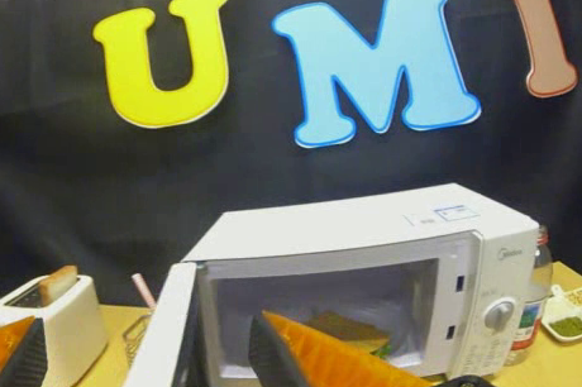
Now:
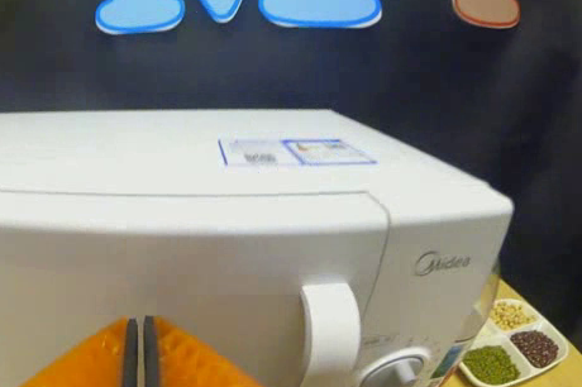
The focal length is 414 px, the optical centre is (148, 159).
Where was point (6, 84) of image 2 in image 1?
[235, 185]
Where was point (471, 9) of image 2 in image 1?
[540, 86]
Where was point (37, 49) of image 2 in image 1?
[257, 160]
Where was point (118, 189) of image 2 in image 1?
[394, 242]
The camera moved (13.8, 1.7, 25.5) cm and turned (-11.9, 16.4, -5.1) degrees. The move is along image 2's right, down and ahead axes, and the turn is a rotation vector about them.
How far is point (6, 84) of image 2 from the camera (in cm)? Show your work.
Same point in image 1: (235, 185)
Lens distortion: too large to triangulate
Depth by eye ≈ 54.8 cm
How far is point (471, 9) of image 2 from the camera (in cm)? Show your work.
Same point in image 1: (540, 86)
Lens distortion: too large to triangulate
Depth by eye ≈ 38.2 cm
